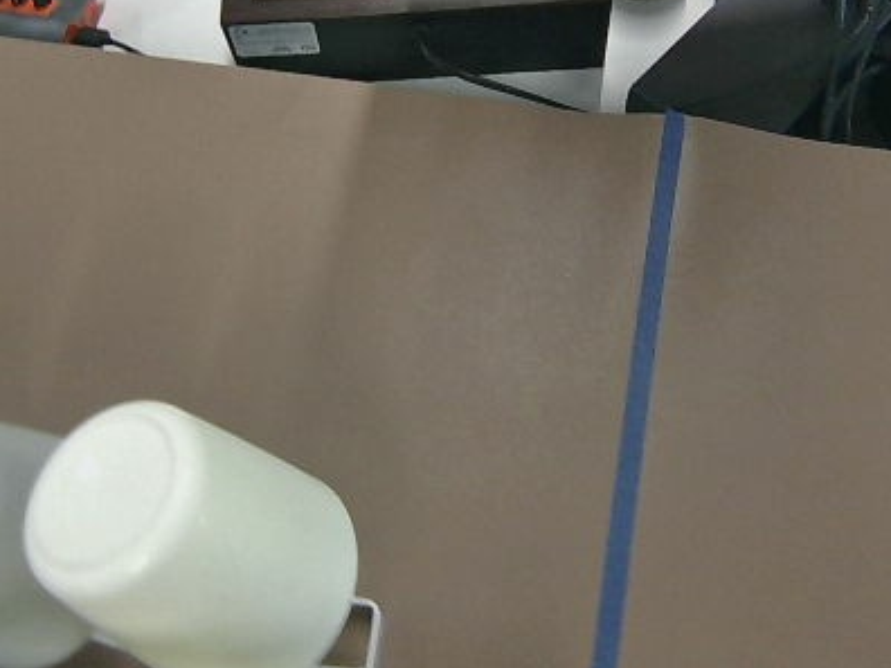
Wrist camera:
the cup @ (199, 547) camera distance	28.1 cm
max dimension of the cup @ (199, 547)	10.1 cm
